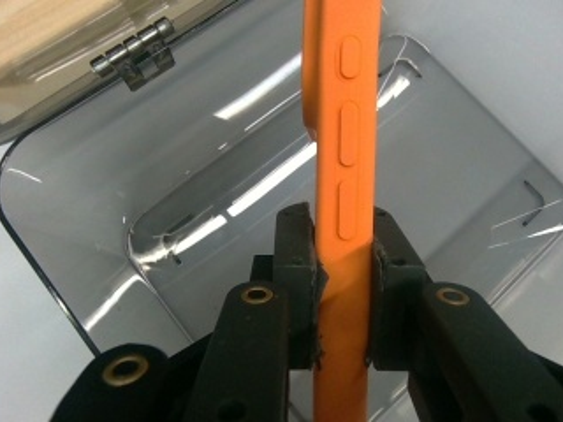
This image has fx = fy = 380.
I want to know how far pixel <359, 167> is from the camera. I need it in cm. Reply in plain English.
Approximately 8.1 cm.

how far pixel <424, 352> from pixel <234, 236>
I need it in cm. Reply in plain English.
The distance is about 15.3 cm.

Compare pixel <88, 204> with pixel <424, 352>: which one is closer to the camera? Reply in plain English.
Pixel <424, 352> is nearer.

